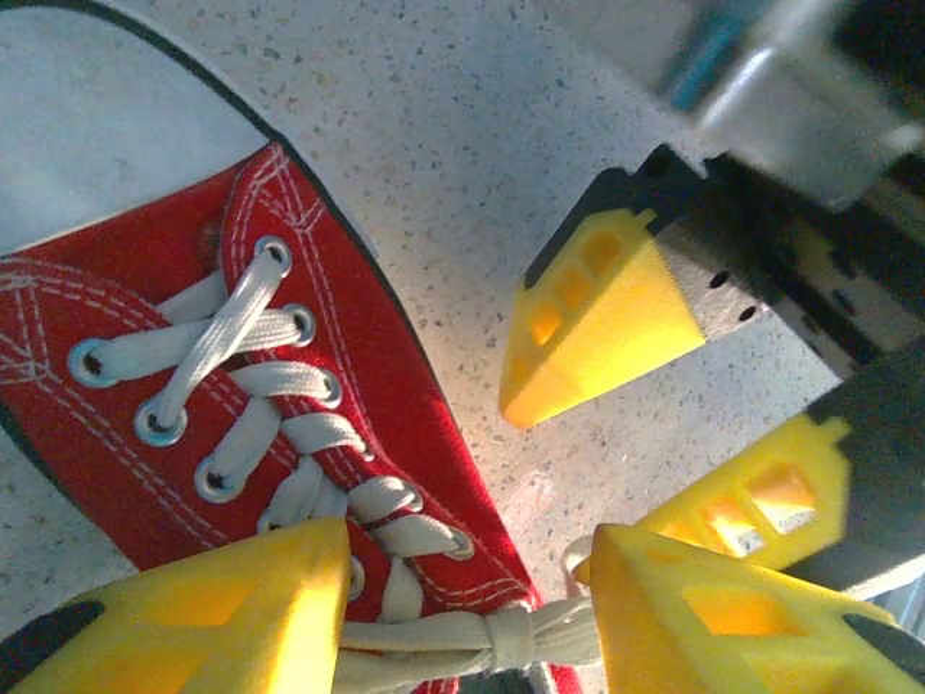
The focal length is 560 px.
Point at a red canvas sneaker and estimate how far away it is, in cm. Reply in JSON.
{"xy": [217, 376], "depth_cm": 11.2}
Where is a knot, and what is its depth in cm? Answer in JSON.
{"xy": [509, 625], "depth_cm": 11.0}
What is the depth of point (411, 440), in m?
0.142
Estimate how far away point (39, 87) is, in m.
0.101
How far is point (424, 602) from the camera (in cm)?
11.0
